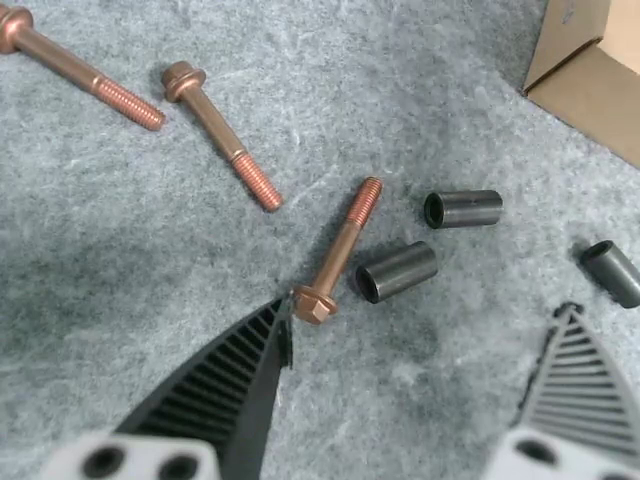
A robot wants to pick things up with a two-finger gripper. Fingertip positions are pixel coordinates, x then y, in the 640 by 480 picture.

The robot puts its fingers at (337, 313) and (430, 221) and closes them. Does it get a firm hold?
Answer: No

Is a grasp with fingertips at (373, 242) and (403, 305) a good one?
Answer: Yes

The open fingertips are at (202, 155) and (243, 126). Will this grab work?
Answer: Yes

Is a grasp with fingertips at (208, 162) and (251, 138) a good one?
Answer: Yes

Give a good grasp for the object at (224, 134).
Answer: [[195, 163], [252, 122]]

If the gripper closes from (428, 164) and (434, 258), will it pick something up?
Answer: No

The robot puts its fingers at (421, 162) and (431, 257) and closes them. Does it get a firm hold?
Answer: No

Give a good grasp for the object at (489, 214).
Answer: [[453, 176], [465, 251]]

